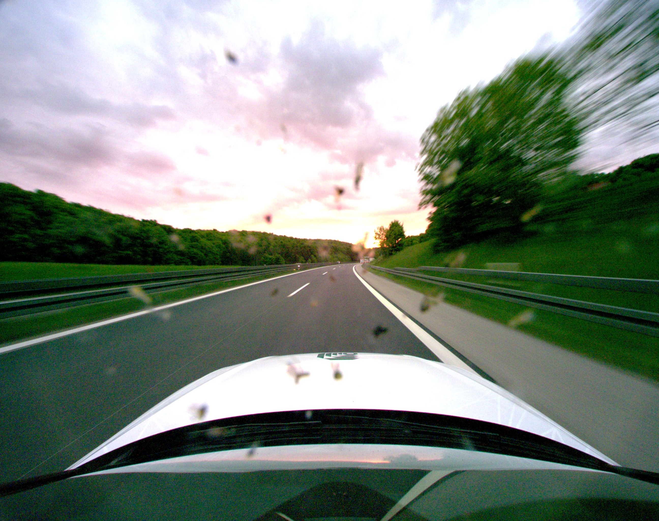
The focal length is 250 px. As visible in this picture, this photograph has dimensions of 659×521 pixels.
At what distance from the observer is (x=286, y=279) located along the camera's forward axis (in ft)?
69.8

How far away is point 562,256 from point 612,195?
692 cm

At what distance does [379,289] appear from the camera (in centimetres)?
1337

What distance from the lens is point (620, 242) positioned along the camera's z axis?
8858 mm

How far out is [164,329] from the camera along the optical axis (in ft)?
18.4

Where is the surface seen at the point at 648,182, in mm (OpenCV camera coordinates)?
(16446, -3955, 12912)

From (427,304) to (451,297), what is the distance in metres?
1.42

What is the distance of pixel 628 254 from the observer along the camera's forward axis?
7921 millimetres

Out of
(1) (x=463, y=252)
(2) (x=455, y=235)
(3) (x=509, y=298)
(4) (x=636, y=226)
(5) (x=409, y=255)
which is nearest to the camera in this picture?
(3) (x=509, y=298)

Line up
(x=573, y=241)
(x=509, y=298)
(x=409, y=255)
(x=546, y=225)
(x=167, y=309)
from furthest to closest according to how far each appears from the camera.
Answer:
(x=409, y=255), (x=546, y=225), (x=573, y=241), (x=167, y=309), (x=509, y=298)

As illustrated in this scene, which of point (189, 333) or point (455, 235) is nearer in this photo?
point (189, 333)

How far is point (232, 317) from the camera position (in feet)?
22.4

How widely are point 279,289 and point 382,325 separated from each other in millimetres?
9120

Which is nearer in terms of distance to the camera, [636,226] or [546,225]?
[636,226]

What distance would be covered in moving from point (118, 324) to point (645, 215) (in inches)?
720

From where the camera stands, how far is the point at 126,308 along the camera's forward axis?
26.8ft

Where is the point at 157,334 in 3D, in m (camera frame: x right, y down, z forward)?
(-3.76, 1.58, 5.25)

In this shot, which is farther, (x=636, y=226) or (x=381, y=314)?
(x=636, y=226)

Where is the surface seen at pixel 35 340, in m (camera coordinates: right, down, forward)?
(-5.95, 1.59, 4.91)

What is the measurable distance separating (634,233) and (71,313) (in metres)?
19.2

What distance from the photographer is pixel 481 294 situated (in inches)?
282

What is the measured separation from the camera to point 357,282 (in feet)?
58.8

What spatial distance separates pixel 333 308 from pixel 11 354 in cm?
664
